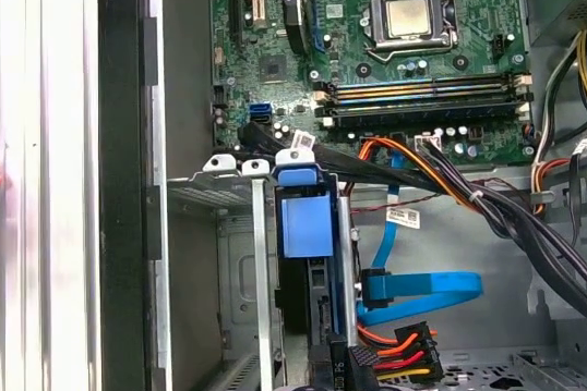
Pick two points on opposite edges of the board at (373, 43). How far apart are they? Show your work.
Actual size ≈ 24.6 cm
Edges: (213, 43), (523, 43)
Apparent size = 523 − 213 = 310 px
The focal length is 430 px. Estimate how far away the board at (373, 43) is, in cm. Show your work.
Distance from the camera = focal length × actual size / apparent size = 430 × 24.6 / 310 = 34.1 cm
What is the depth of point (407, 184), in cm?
28.0
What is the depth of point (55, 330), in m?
0.357
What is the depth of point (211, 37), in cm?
35.1
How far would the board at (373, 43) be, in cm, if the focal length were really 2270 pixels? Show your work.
Distance from the camera = focal length × actual size / apparent size = 2270 × 24.6 / 310 = 180.1 cm
